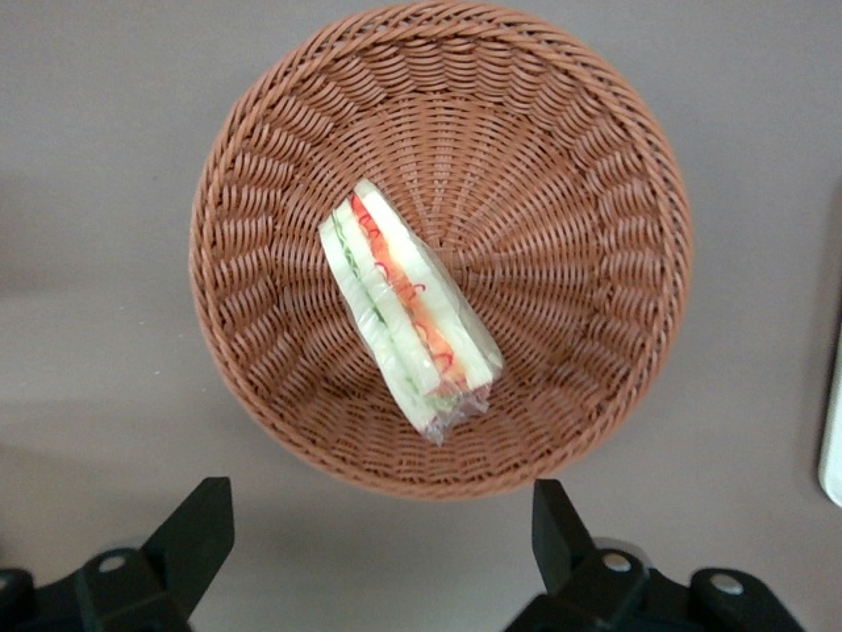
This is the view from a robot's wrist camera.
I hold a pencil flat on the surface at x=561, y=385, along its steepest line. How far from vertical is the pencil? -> 34°
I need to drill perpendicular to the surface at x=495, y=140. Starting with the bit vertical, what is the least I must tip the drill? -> 6°
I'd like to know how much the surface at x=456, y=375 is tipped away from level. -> 25°
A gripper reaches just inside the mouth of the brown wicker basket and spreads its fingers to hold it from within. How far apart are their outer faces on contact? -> 27.3 cm
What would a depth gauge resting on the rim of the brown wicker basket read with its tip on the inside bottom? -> 4.3 cm
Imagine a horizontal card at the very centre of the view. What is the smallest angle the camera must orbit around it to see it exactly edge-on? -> 75°
